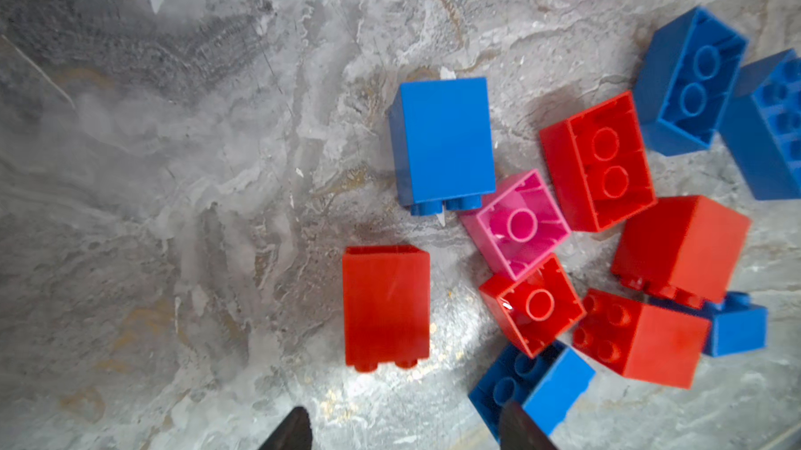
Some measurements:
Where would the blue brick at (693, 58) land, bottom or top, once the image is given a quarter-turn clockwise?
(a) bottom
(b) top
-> a
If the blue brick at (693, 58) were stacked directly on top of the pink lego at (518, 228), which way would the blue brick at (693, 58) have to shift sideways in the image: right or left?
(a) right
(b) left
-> b
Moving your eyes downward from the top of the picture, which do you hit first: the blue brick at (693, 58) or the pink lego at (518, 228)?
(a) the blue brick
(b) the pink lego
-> a
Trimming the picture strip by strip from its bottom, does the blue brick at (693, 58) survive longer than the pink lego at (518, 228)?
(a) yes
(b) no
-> a
